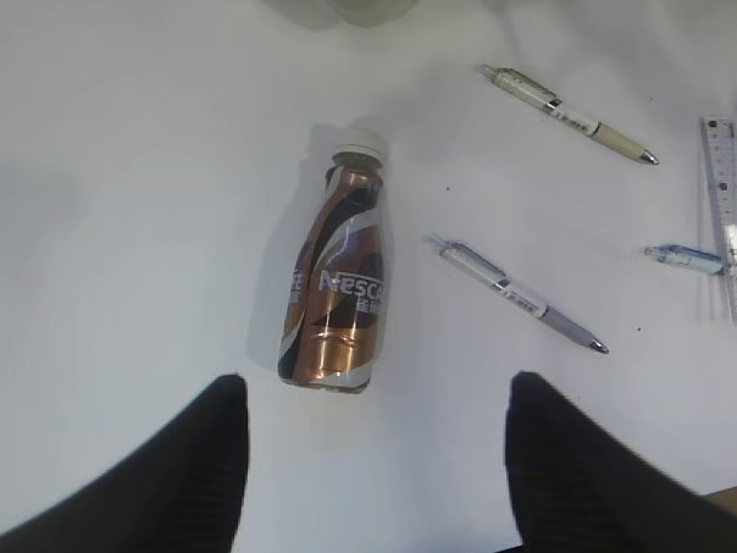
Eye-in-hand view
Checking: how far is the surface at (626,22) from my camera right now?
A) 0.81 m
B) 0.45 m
B) 0.45 m
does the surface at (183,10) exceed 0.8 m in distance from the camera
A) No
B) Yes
A) No
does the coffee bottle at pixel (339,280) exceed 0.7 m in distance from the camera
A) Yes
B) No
B) No
